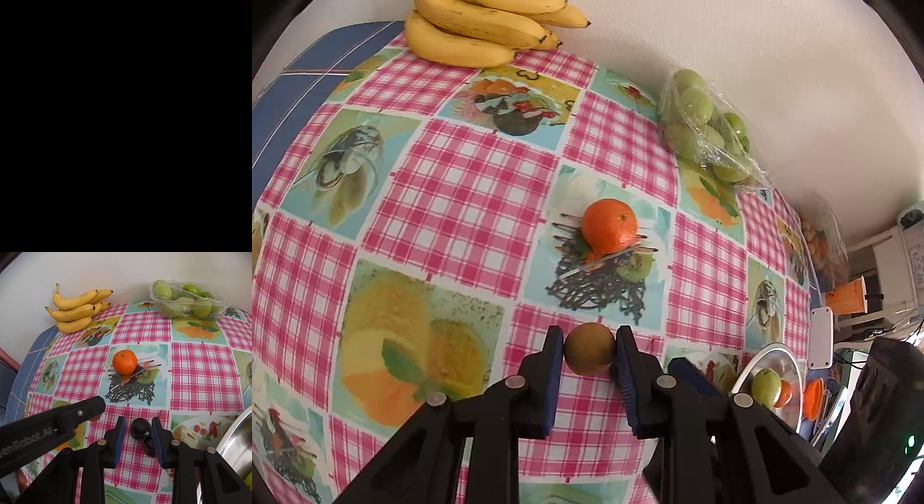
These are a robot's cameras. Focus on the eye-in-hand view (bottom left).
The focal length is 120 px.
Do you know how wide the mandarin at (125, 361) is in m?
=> Close to 0.040 meters.
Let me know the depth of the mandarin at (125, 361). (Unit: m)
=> 0.175 meters from the camera.
